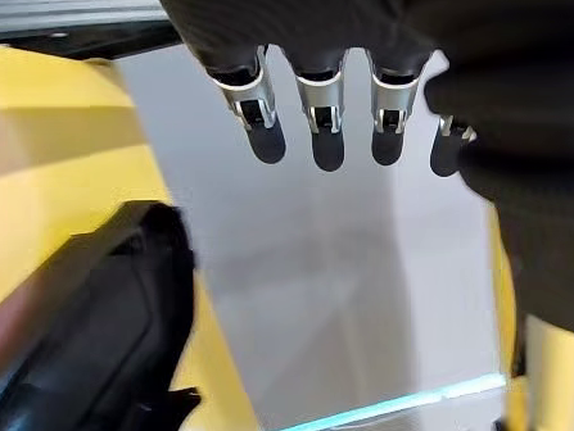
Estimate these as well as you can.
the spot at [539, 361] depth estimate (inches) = 2.3
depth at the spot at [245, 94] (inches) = 5.9
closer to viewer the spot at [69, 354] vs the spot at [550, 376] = spot at [550, 376]
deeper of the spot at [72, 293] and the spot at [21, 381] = spot at [72, 293]
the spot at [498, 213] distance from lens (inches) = 2.4
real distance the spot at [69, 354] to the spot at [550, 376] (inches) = 10.2
